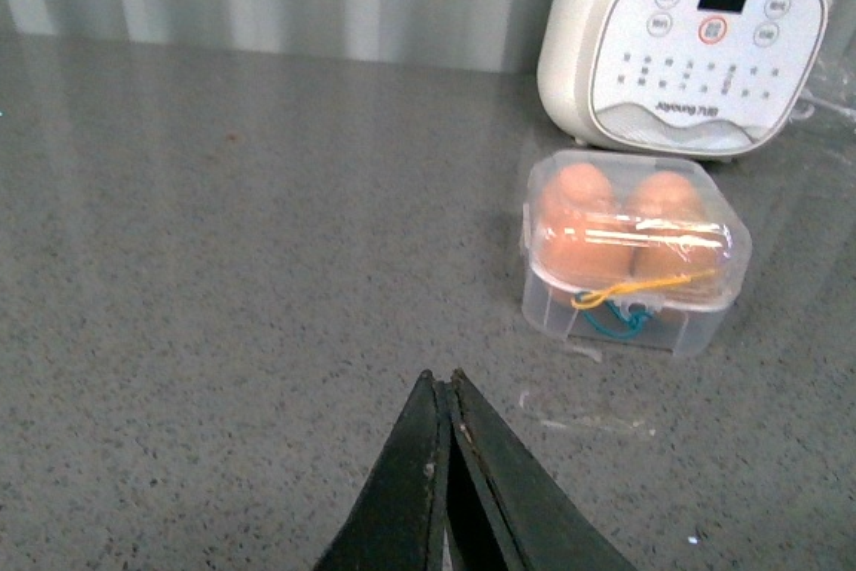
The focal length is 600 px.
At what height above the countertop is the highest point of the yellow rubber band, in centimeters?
4.4 cm.
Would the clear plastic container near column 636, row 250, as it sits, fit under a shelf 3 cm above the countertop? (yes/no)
No.
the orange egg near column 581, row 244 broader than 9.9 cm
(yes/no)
No.
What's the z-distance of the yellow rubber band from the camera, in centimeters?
27.7 cm.
